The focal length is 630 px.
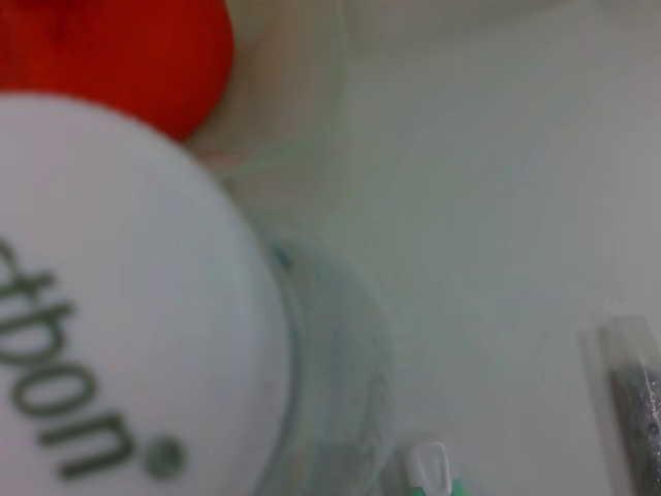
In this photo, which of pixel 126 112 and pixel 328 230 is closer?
pixel 126 112

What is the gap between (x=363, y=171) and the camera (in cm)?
22.0

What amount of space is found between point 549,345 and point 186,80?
0.468 feet

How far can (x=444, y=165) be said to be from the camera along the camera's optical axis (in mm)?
220

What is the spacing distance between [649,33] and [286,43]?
0.131 meters

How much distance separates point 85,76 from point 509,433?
16.6 cm

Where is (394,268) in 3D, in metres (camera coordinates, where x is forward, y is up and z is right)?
(0.212, -0.006, 0.024)

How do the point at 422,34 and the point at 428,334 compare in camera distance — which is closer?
the point at 428,334

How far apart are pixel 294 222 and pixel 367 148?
37 millimetres

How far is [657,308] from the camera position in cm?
20.7

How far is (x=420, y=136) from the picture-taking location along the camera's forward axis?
0.729ft

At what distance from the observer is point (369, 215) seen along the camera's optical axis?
0.216m

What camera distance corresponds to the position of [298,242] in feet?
0.704

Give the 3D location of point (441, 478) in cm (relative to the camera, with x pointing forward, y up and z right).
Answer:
(18.9, -6.8, 3.5)

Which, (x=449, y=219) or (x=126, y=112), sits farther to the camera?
(x=449, y=219)

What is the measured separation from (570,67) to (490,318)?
96mm

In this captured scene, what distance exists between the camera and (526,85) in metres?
0.226

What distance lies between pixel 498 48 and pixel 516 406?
0.126 m

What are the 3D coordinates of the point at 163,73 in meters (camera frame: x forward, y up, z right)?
(0.189, 0.053, -0.048)

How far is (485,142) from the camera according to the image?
0.221 meters

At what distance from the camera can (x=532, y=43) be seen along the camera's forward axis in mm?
229
